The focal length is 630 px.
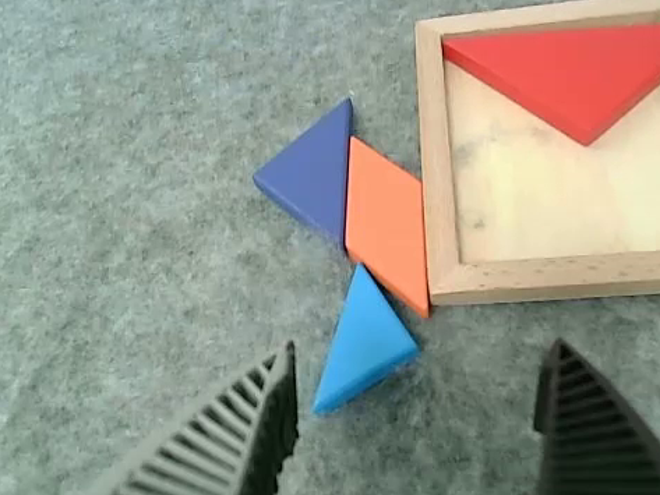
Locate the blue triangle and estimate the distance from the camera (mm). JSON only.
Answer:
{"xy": [362, 347], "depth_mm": 179}

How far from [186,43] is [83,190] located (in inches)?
3.14

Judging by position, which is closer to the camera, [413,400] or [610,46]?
[413,400]

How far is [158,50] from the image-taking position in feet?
0.915

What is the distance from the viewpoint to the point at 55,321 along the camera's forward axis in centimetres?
21.8

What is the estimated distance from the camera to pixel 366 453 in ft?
0.570

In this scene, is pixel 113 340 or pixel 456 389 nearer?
pixel 456 389

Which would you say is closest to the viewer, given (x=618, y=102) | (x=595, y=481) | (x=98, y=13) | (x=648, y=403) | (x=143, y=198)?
(x=595, y=481)

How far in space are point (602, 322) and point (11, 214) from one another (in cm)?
21.4

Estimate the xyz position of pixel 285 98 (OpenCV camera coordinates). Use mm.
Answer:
(-17, -58, 249)

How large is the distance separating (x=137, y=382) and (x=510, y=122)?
0.151 metres

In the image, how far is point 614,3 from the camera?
23.0 cm

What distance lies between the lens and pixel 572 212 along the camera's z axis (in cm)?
19.5

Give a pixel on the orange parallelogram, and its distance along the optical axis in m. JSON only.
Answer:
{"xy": [385, 225], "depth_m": 0.203}

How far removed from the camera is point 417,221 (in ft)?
0.662

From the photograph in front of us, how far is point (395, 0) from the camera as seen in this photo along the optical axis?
26.4 cm

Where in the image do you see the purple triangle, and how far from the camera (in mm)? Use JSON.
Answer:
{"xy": [313, 174], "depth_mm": 216}

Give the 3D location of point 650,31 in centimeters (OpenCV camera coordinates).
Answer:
(11.3, -7.6, 21.8)

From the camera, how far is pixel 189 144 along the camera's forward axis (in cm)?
24.7
